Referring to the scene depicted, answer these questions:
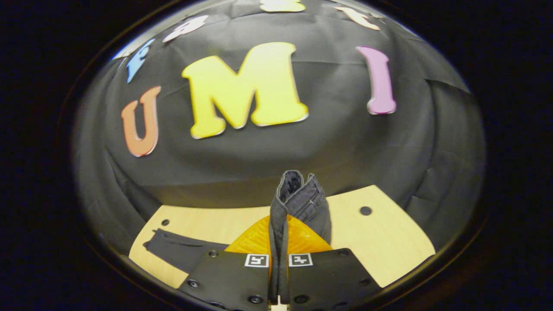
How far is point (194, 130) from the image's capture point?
43.7 centimetres

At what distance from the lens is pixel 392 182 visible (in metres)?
0.548

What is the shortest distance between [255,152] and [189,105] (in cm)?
32.8

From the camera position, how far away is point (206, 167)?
487 mm

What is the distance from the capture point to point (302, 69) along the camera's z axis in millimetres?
360

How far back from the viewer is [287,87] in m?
0.386

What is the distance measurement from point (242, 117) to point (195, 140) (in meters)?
0.210

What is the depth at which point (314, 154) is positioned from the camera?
18.86 inches

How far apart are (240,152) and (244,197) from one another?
0.696 ft

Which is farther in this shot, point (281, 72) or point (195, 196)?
point (195, 196)

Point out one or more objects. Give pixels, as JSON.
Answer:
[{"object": "worktop", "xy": [389, 242]}, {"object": "jeans", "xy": [298, 201]}]

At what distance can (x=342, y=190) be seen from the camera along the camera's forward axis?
562 mm

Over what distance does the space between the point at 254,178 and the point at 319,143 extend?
0.898 ft

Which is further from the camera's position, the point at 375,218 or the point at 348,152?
the point at 348,152

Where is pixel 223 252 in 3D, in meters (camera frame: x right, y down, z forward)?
(-0.034, 0.066, 0.063)

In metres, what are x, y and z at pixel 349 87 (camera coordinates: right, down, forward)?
(0.258, -0.294, 0.390)

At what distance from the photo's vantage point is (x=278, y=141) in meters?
0.453

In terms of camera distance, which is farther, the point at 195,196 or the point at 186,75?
the point at 195,196
